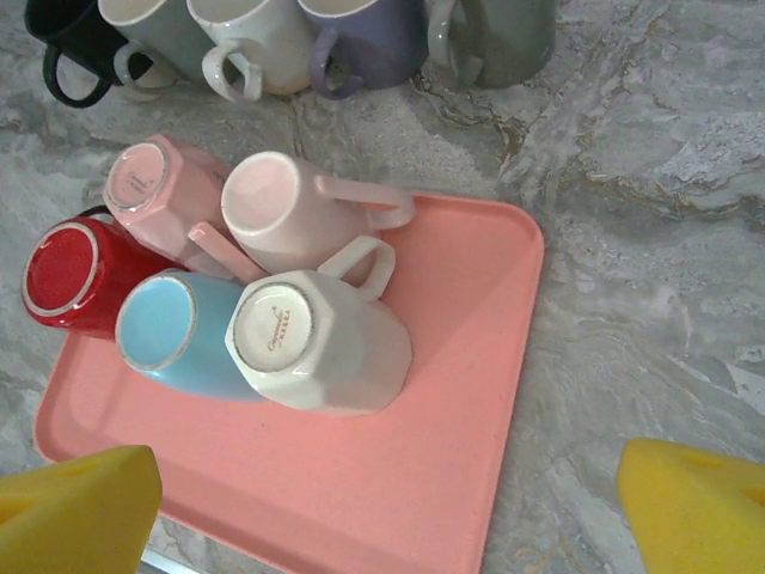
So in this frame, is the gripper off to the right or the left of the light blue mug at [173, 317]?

right

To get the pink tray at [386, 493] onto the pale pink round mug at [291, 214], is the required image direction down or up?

up

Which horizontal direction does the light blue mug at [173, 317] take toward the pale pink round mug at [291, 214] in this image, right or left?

right

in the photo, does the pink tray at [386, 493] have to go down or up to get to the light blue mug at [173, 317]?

up

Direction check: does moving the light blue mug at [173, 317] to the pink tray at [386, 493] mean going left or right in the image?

right

